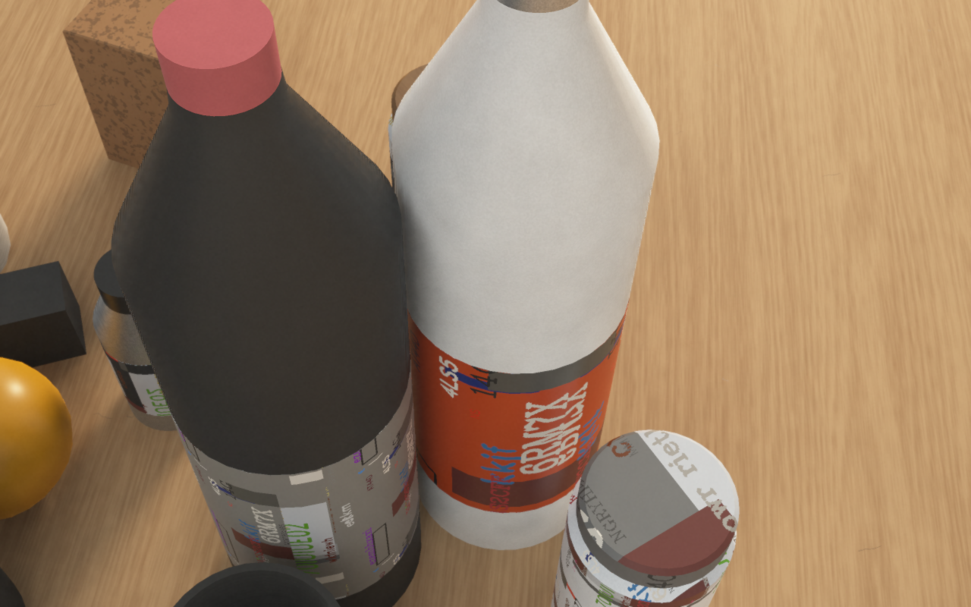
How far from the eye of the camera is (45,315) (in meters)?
0.563

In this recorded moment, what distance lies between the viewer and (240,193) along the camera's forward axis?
0.303m

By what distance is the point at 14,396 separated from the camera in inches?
19.90

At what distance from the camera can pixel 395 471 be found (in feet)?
1.411

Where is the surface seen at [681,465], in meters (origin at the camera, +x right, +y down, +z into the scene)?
(0.072, 0.060, 0.419)

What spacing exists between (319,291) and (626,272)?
0.396 ft

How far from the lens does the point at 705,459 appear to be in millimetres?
420

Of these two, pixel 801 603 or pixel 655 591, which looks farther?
pixel 801 603

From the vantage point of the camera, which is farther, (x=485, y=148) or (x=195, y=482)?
(x=195, y=482)

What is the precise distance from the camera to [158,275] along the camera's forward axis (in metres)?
0.320

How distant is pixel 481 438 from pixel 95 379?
24.1 centimetres

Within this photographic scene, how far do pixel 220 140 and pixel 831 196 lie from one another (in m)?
0.465

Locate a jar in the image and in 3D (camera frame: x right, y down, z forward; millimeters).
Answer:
(648, 526), at (58, 79, 404)

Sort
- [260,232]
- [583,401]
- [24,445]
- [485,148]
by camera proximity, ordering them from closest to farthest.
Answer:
[260,232] < [485,148] < [583,401] < [24,445]

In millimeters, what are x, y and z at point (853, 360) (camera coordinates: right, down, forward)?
(195, 30, 604)

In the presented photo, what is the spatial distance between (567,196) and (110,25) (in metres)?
0.357

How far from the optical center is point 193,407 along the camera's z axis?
0.361 metres

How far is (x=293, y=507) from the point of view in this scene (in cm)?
40.6
